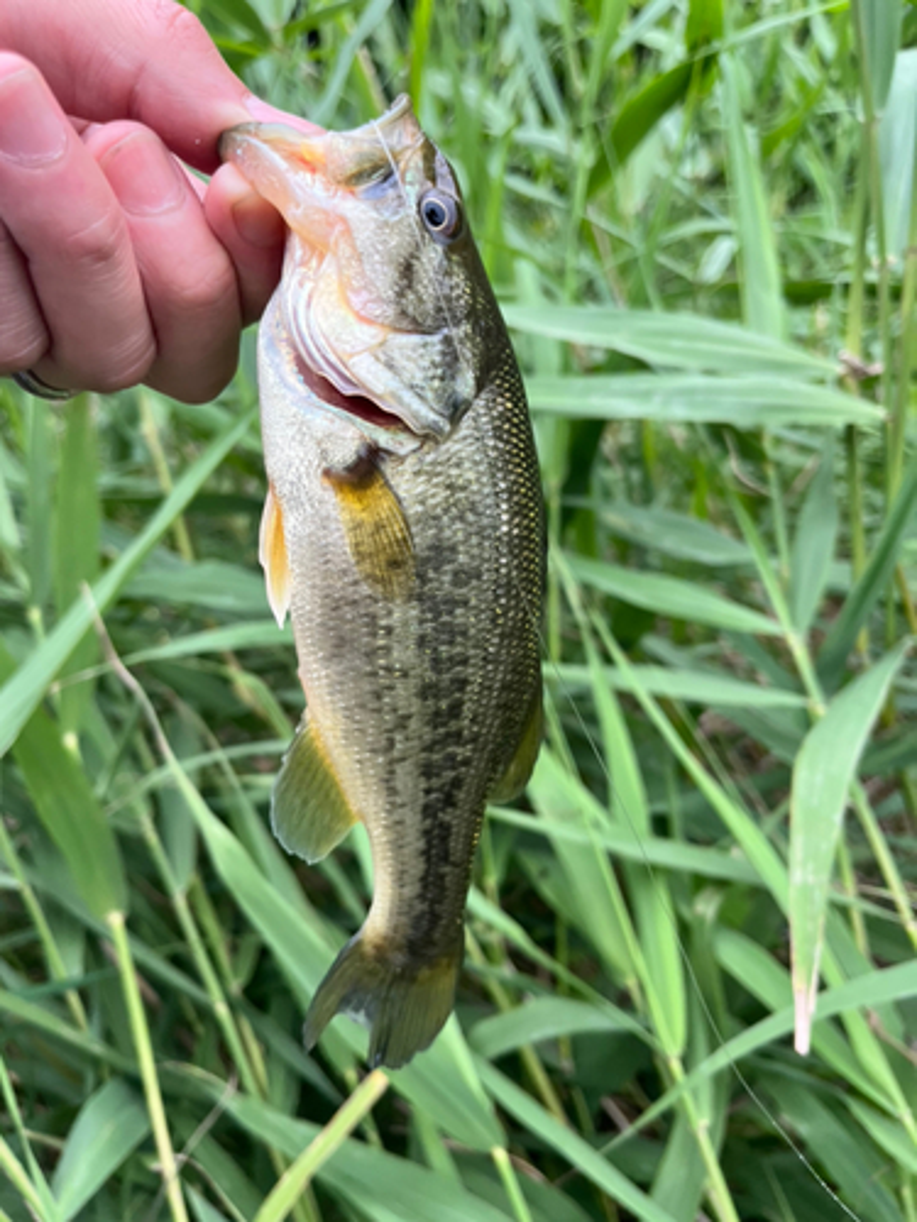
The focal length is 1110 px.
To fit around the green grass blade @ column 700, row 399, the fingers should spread 12 mm.
